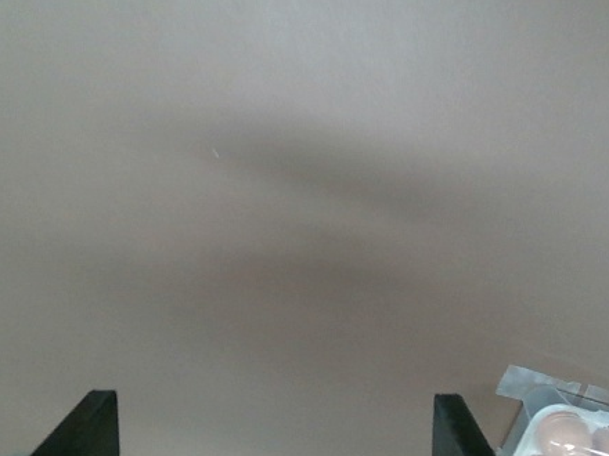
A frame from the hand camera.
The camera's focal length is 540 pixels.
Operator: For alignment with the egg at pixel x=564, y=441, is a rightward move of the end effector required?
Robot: yes
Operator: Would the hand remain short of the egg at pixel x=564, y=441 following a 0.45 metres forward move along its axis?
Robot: no
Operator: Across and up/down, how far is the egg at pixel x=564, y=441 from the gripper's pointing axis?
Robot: 0.213 metres to the right; 0.153 metres down
